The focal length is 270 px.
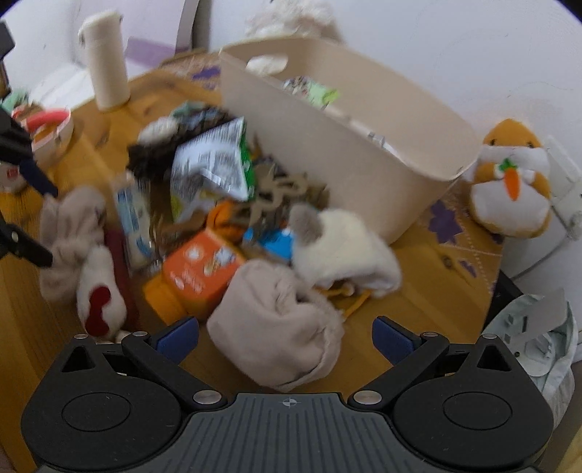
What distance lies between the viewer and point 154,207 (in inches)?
10.14

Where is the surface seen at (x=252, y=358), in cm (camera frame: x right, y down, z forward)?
(-2.1, 6.0, 15.0)

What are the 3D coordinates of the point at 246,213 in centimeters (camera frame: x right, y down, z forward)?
(-3.7, -3.7, 23.5)

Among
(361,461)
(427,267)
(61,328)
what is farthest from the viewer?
(427,267)

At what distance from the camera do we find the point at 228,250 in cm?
20.9

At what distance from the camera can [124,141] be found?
0.312 meters

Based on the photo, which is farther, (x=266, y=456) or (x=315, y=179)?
(x=315, y=179)

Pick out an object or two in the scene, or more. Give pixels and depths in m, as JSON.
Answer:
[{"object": "cream plastic bin", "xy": [327, 127], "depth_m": 0.200}, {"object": "rolled beige cloth", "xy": [273, 328], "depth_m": 0.149}]

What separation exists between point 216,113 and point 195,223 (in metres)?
0.138

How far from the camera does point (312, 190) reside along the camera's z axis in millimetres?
245

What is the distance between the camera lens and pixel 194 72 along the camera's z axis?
1.437ft

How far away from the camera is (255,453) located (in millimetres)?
40

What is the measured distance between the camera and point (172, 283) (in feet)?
0.617

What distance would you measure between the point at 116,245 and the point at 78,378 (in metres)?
0.190

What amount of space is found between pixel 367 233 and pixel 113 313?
0.204 meters

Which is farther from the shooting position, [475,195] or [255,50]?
[475,195]

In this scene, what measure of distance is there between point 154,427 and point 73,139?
0.468 meters

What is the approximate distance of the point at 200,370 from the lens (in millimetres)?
196
